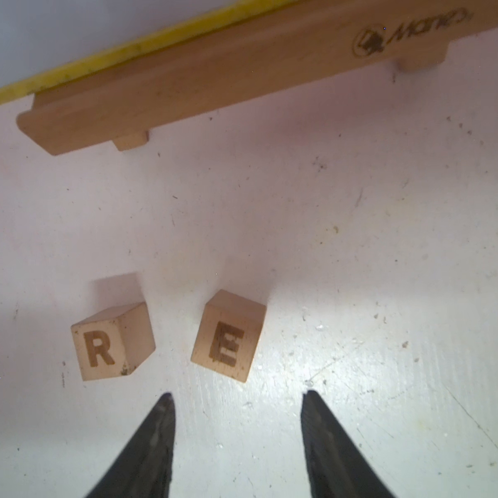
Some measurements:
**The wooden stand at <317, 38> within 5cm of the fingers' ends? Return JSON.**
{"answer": false}

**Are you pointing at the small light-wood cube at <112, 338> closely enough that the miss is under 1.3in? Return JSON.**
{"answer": false}

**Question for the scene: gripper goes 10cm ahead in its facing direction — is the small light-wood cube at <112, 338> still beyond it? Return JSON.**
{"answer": false}

